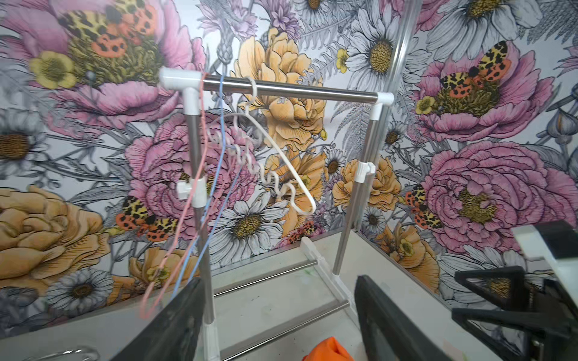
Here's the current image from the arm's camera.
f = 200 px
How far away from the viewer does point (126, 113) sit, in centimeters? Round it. Around 44 cm.
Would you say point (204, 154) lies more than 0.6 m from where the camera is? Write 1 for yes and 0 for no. 0
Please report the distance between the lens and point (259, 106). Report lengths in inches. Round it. It's about 23 in away.
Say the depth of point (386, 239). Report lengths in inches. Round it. Estimated at 35 in.
